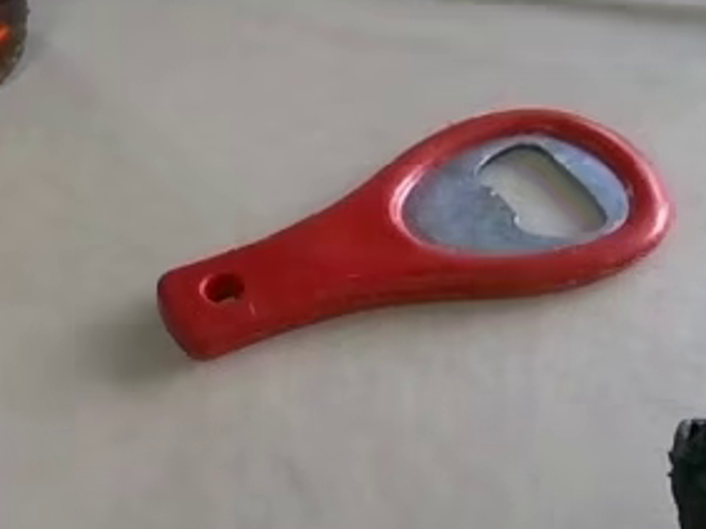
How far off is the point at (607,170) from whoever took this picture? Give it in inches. about 7.8in
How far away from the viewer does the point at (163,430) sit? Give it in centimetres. about 16.6cm
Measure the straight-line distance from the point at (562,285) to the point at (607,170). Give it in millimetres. about 30mm
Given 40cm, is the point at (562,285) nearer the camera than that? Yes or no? yes
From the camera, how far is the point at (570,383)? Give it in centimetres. about 16.8cm
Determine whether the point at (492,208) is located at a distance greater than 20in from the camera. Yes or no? no
